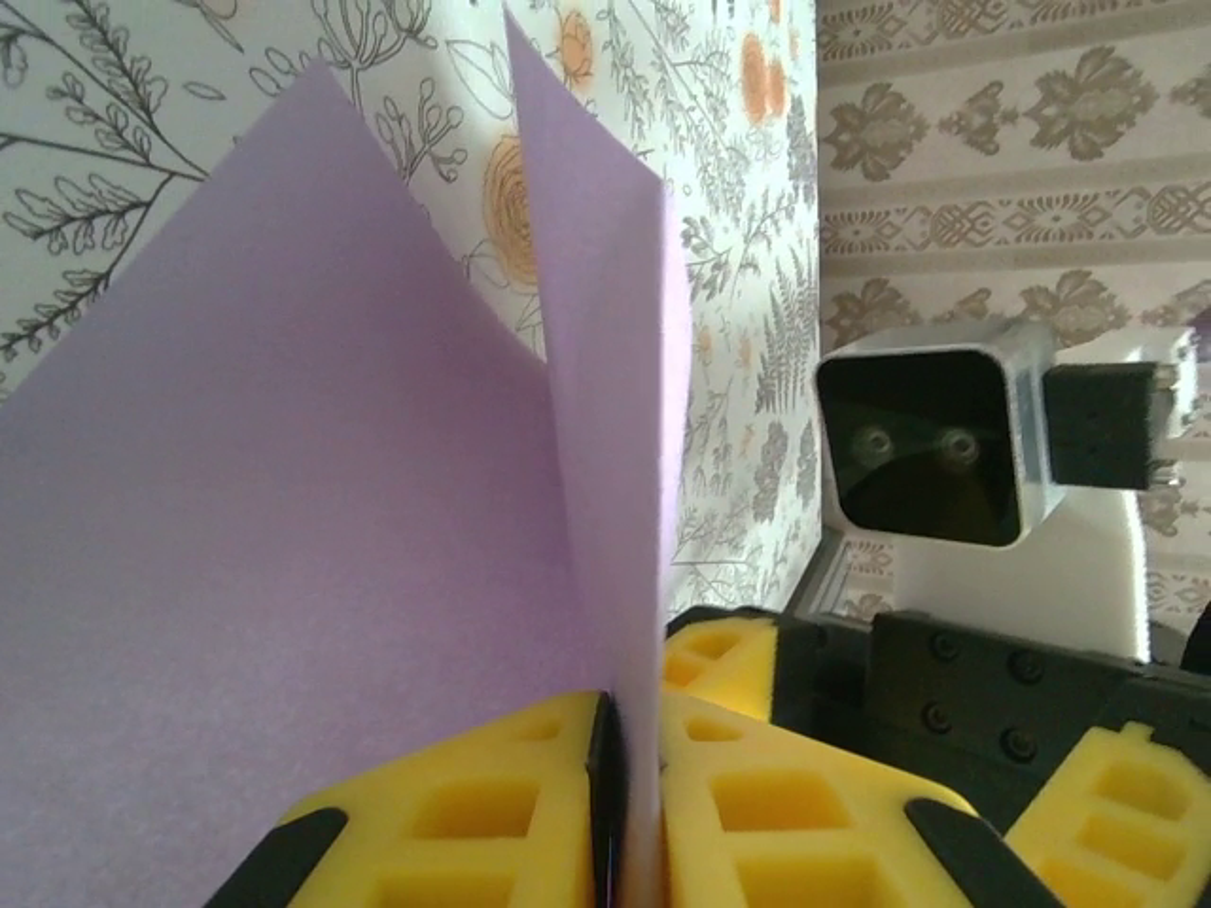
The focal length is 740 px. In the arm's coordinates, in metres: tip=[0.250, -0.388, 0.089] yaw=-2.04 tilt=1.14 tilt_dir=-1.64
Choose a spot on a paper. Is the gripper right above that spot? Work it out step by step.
Paper: at (284, 528)
Where the gripper would land: (265, 646)
Gap right in the image ≈ 0.008 m
Gap up in the image ≈ 0.018 m
Image right, in the arm's axes = (cos(yaw), sin(yaw)) = (cos(-2.04), sin(-2.04)) = (-0.452, -0.892)
Image up, in the arm's axes = (-sin(yaw), cos(yaw)) = (0.892, -0.452)
Move = gap right · image right + gap up · image up = 0.008 · (-0.452, -0.892) + 0.018 · (0.892, -0.452) = (0.012, -0.015) m
Target = tip + move = (0.250, -0.388) + (0.012, -0.015) = (0.262, -0.403) m
Distance to move = √(0.012² + (-0.015)²) = 0.019 m
Lined up (within 0.02 m)? 0.019 < 0.02, so yes
